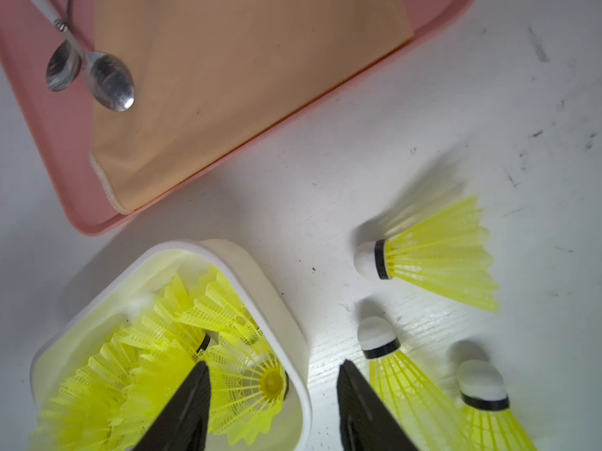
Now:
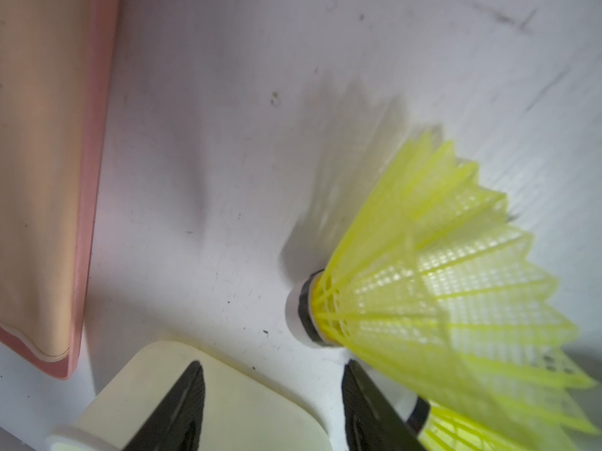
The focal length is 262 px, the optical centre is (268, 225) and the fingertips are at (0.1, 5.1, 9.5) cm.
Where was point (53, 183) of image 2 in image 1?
[258, 106]
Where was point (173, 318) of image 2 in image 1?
[249, 231]
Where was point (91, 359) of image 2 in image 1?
[125, 229]
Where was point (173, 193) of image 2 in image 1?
[324, 158]
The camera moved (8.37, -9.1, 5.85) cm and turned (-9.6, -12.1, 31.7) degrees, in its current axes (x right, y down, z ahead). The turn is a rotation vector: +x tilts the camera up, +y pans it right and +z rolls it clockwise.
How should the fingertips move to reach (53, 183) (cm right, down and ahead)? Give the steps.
Match in image 1: (258, 106)
Lens distortion: small
Corrected for the turn = (258, 106) rotated by (9.6, 12.1, -31.7) degrees = (234, 63)
Shift in x = 234 - 53 = 181 px
Pixels from centre = 234 - 268 = -34 px
Depth = (focal length * move right - pixels from centre * move ahead) / shift = (262 * 8.37 - (-34) * 5.85) / 181 = (2192.94 - (-198.9)) / 181 = 2391.84 / 181 = 13.2 cm
Right of the camera = (x - centre x) * depth / focal length = (53 - 268) * 13.2 / 262 = -10.8 cm
Down from the camera = (y - centre y) * depth / focal length = (183 - 225) * 13.2 / 262 = -2.1 cm
From the fingertips = (right, down, depth) - fingertips = (-10.8, -2.1, 13.2) - (0.1, 5.1, 9.5) = (-10.9, -7.2, 3.7) cm
Would closing now pinch that exact spot? no
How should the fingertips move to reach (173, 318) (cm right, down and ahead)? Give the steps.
Match in image 1: (249, 231)
Lens distortion: small
Corrected for the turn = (249, 231) rotated by (9.6, 12.1, -31.7) degrees = (296, 183)
Shift in y = 183 - 318 = -135 px
Pixels from centre = 183 - 225 = -42 px
Depth = (focal length * move down - pixels from centre * move ahead) / shift = (262 * (-9.1) - (-42) * 5.85) / (-135) = (-2384.2 - (-245.7)) / (-135) = -2138.5 / (-135) = 15.8 cm
Right of the camera ≈ -5.8 cm
Down from the camera ≈ 5.3 cm
From the fingertips = (right, down, depth) - fingertips = (-5.8, 5.3, 15.8) - (0.1, 5.1, 9.5) = (-5.9, 0.2, 6.3) cm
Would closing now pinch that exact spot? no
